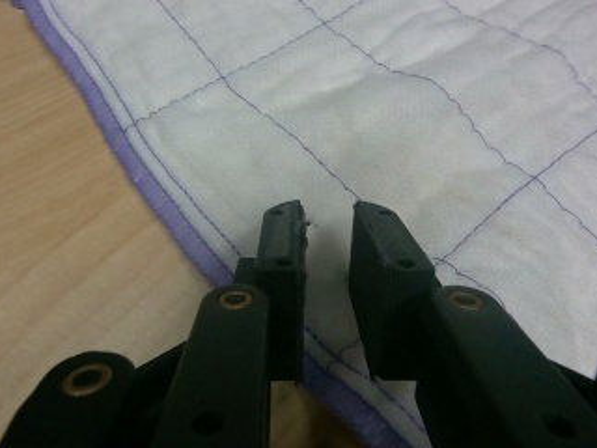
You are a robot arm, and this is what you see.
The actual distance between the hem at pixel (94, 107) and the cloth at pixel (416, 120) is close to 11 centimeters.
A string stretched from the surface at (534, 305) to the surface at (428, 182) would measure 5 centimeters.
The hem at pixel (94, 107) is at a depth of 13 centimeters.
From the lens, the cloth at pixel (416, 120) is about 13 centimeters away.
Measured from the camera, the surface at (299, 187) is 12 centimeters away.
The distance from the camera to the surface at (297, 247) comes out to 8 centimeters.
Measured in 3D, the distance from the surface at (299, 187) to the surface at (209, 271) is 4 centimeters.
